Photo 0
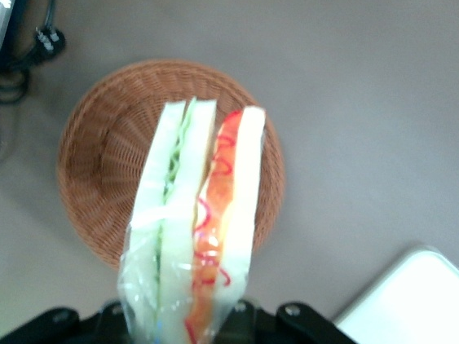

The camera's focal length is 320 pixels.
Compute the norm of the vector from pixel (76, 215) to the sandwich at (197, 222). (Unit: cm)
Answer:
roughly 35.1 centimeters
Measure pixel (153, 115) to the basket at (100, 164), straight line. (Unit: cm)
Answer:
Approximately 10.4 centimeters.
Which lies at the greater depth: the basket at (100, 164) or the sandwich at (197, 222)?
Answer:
It would be the basket.
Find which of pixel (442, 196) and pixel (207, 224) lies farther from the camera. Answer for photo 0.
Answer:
Pixel (442, 196).
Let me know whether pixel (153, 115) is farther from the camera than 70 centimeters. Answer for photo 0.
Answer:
No.
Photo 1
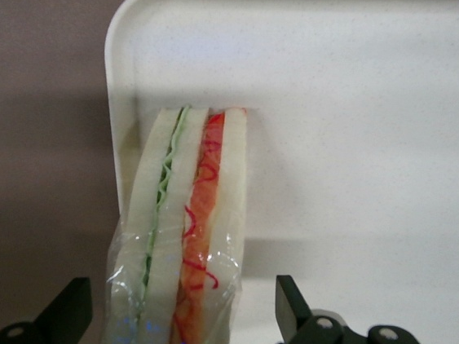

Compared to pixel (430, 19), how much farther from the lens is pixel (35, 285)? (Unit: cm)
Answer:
Depth difference is 6.8 centimeters.
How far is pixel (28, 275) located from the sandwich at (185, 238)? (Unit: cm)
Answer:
Straight line: 16.2 centimeters.
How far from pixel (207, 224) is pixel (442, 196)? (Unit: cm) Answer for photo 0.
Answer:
That's roughly 44.1 centimeters.
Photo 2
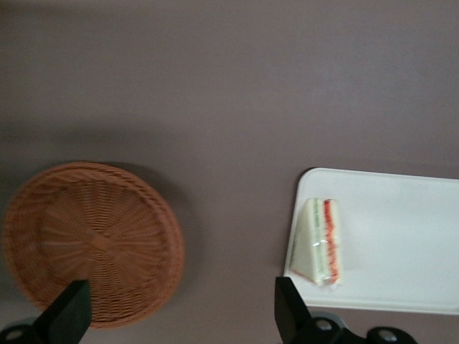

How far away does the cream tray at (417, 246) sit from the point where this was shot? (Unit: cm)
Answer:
57.9 centimeters from the camera.
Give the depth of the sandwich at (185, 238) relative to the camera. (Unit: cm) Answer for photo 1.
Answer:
The depth is 12.0 centimeters.
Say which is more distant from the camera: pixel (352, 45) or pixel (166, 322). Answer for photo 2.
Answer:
Pixel (166, 322) is more distant.
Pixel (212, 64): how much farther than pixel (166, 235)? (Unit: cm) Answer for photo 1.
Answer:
Estimated 4.1 centimeters.
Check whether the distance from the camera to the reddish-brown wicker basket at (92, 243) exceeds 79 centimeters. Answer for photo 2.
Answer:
No.
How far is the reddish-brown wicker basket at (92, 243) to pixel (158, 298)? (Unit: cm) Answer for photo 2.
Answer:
I'd say 14.9 centimeters.
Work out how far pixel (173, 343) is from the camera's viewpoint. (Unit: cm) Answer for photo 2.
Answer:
The depth is 61.2 centimeters.
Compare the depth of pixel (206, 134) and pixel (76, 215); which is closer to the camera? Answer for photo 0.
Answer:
Going with pixel (206, 134).
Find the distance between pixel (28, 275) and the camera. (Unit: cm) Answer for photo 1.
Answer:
Pixel (28, 275) sits about 21.5 centimeters away.
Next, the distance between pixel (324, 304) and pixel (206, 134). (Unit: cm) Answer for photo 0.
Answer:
Somewhere around 42.0 centimeters.
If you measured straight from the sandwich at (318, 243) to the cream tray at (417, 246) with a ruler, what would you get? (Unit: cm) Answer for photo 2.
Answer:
Roughly 19.8 centimeters in a straight line.
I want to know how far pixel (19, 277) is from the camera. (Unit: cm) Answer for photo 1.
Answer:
Depth: 21.6 centimeters.
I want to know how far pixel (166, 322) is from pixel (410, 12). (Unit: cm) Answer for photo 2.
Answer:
Approximately 67.5 centimeters.
